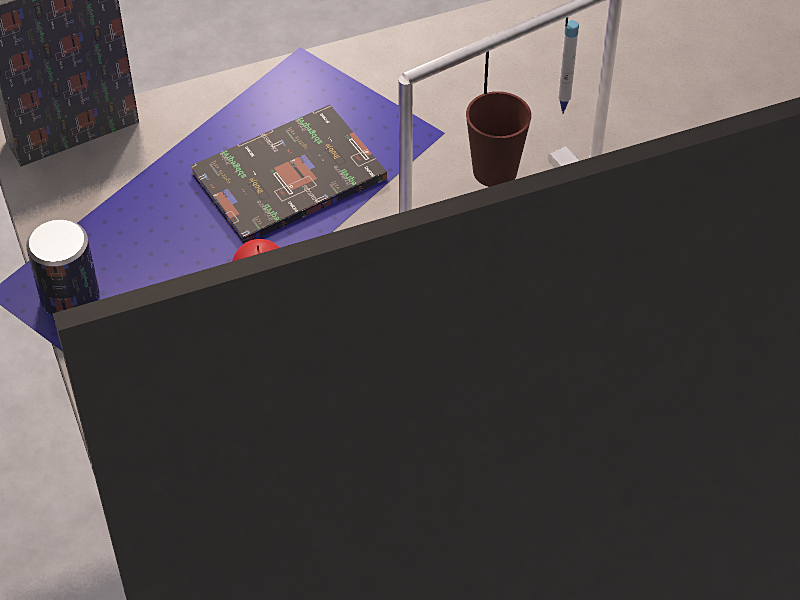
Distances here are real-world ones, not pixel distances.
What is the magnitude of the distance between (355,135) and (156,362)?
0.835 meters

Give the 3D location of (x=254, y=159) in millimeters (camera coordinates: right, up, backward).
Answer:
(-194, 187, -2277)

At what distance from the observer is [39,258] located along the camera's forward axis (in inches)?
80.51

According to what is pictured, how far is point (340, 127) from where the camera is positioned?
2314 millimetres

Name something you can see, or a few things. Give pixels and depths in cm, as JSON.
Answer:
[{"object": "can", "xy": [62, 265], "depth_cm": 204.4}, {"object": "marker", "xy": [568, 63], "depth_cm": 201.9}]

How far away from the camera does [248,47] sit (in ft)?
12.195

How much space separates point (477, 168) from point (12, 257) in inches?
62.44

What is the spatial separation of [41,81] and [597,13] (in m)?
0.810

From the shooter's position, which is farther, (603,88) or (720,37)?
(720,37)

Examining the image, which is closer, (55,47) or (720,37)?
(55,47)

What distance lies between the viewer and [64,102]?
88.45 inches

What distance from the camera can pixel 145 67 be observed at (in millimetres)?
3678

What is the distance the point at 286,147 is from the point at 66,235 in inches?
14.14

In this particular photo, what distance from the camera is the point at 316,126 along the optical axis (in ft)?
7.595

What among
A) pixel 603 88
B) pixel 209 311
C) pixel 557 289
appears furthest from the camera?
pixel 603 88

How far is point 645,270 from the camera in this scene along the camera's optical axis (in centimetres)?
171.4

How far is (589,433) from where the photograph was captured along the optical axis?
1917mm

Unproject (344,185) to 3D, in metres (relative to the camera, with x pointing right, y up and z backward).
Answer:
(-0.073, 0.151, -2.247)
